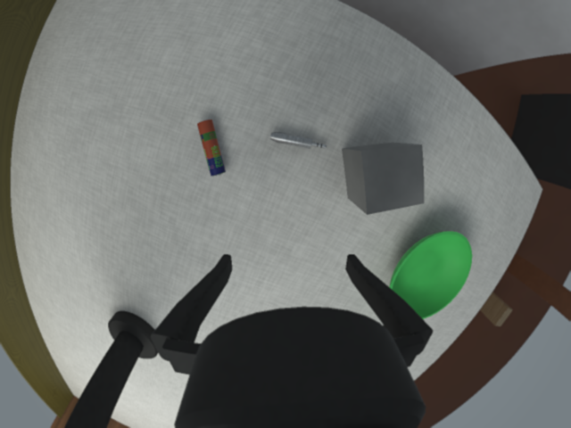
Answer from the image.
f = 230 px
### Distance of the spot at pixel (x=157, y=74) from the lens? Tell me briefly.
That's 174 mm.

### i need the depth for the plug at (x=294, y=140)
Tell me briefly.
About 192 mm from the camera.

### What's the 3D distance the block at (x=384, y=176) to the plug at (x=294, y=140)? Tell me briefly.
My estimate is 81 mm.

### How far off is the spot at pixel (x=194, y=226) from the battery at (x=211, y=147)? Tell me briefly.
Around 84 mm, point to point.

### Camera-to-spot at pixel (x=384, y=218) range? Tell me briefly.
Approximately 227 mm.

### Depth to the battery at (x=211, y=147), please. Tell me briefly.
Maybe 187 mm.

### The bowl at (x=433, y=272) and the block at (x=384, y=176): which is further from the camera? Tell me briefly.
the bowl

### Is the spot at pixel (x=123, y=181) or is the spot at pixel (x=461, y=314) the farther one from the camera? Tell me briefly.
I think the spot at pixel (x=461, y=314).

